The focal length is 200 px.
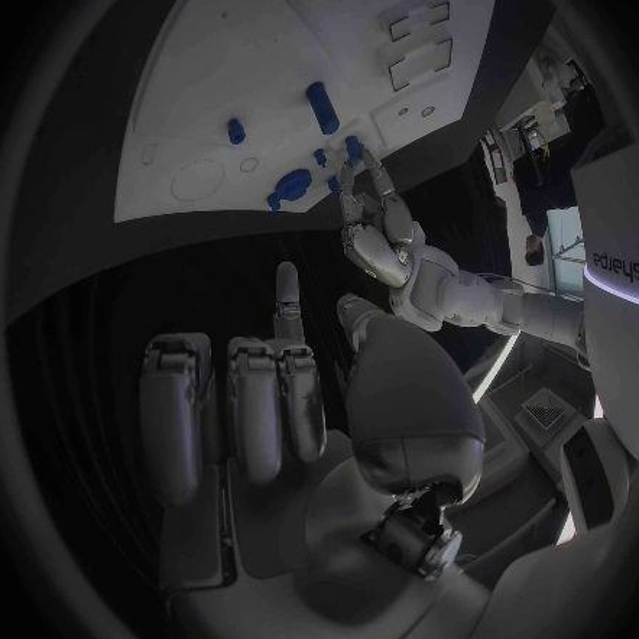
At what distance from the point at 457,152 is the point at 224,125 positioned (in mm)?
642

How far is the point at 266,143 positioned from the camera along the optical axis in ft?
0.57

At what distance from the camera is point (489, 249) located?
1.26 meters

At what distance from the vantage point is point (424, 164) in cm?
44.5

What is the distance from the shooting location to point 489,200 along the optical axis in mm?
1250

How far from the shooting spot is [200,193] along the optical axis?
0.636 feet

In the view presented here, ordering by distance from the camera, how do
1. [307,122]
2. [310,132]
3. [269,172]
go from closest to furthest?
[307,122], [310,132], [269,172]

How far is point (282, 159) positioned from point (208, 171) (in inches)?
3.81

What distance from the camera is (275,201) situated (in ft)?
0.97

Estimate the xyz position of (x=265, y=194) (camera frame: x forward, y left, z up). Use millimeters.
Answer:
(285, 89, 163)

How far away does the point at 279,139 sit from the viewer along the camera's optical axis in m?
0.18

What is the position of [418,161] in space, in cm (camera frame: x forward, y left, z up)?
(41.6, -26.5, 34.5)

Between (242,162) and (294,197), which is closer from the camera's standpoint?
(242,162)

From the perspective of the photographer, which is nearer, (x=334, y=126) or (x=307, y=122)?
(x=334, y=126)

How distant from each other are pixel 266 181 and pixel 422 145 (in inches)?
13.71

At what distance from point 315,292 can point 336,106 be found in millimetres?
790

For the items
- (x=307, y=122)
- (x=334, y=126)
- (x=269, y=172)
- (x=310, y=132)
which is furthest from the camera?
(x=269, y=172)

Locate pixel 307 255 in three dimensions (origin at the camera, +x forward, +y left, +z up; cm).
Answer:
(94.9, 6.2, 26.0)

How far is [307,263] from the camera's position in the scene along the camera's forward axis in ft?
3.05

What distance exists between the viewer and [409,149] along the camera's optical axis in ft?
1.09

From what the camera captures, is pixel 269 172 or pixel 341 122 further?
pixel 269 172

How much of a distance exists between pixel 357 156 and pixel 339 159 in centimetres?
6.5

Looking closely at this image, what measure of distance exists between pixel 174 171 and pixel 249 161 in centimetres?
8.6
